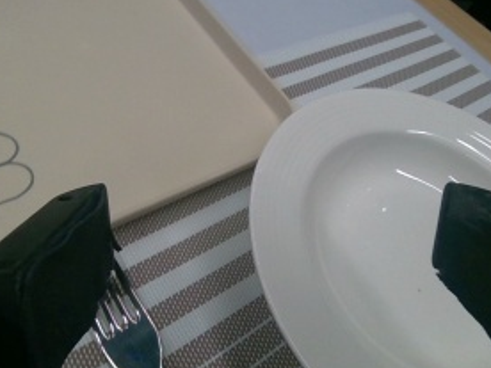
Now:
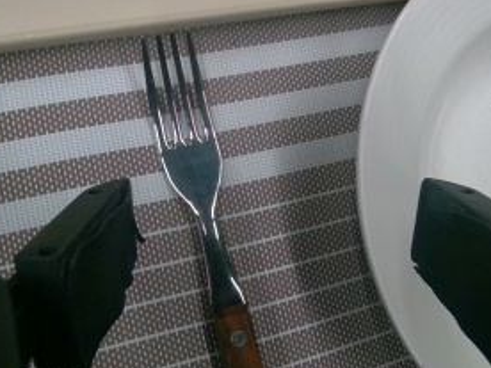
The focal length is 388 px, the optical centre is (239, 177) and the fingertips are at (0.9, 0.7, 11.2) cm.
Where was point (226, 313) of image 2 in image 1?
out of view
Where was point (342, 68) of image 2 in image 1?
[227, 227]
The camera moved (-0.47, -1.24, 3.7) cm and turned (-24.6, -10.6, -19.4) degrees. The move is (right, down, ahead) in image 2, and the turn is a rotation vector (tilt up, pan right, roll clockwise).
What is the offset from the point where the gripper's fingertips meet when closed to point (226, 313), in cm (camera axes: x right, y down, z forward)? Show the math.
Match in image 1: out of view, so can't triangulate
Depth by eye ~ 14.8 cm
Right of the camera = (x - centre x) * depth / focal length = (226 - 239) * 14.8 / 388 = -0.5 cm
Down from the camera = (y - centre y) * depth / focal length = (313 - 177) * 14.8 / 388 = 5.2 cm
Offset = (right, down, depth) - fingertips = (-0.5, 5.2, 14.8) - (0.9, 0.7, 11.2) = (-1.4, 4.5, 3.6) cm
Is that point where the fingertips would close? no
